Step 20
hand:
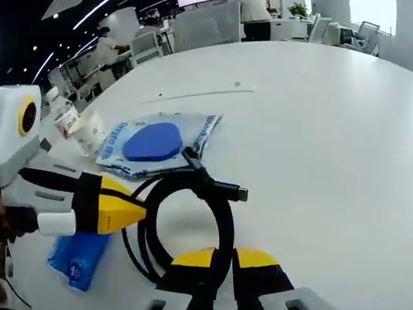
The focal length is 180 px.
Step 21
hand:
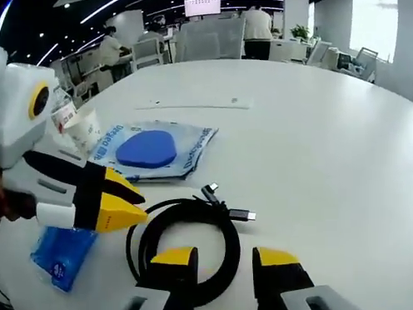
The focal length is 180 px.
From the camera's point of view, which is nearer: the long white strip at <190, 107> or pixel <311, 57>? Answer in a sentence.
The long white strip at <190, 107> is nearer the lens.
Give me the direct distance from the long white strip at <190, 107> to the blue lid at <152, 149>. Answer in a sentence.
I get 0.173 m.
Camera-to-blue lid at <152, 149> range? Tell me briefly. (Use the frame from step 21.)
0.265 m.
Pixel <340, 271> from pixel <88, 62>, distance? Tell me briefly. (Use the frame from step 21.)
Roughly 5.759 m in a straight line.
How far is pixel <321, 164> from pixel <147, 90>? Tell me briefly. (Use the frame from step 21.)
0.569 m
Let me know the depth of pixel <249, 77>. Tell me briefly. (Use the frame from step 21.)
Around 0.535 m.
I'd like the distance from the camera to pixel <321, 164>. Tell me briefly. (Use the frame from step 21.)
Somewhere near 0.216 m.
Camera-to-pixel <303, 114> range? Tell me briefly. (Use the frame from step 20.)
Around 0.252 m.
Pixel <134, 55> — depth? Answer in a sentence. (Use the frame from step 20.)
The depth is 2.397 m.
